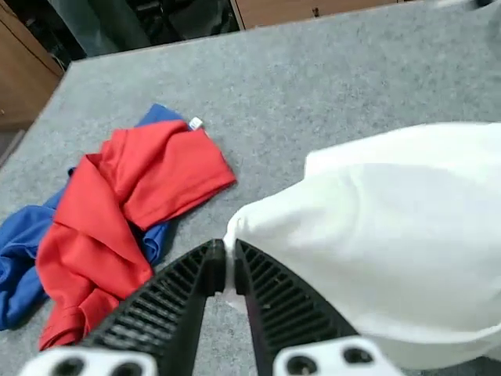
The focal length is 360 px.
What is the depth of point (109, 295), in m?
0.29
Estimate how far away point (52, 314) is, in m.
0.30
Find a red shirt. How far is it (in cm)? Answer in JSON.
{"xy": [134, 180], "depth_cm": 33.6}
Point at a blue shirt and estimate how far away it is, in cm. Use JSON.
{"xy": [16, 274], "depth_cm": 34.4}
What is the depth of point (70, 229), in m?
0.32
